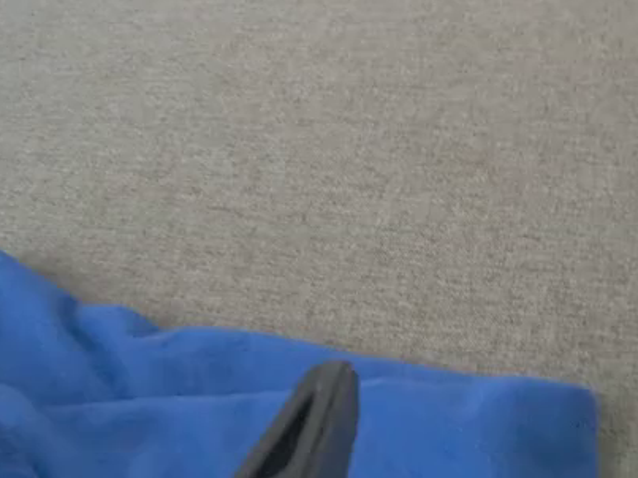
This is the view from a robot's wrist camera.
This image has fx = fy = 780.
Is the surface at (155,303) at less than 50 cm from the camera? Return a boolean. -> true
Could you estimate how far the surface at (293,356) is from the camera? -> about 22.1 cm
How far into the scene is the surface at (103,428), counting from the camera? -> about 21.0 cm
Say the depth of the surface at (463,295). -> about 22.7 cm
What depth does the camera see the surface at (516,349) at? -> about 21.0 cm
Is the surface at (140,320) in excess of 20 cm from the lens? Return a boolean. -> true
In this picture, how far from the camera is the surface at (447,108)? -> about 27.7 cm
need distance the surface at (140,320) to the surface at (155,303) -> about 2.1 cm
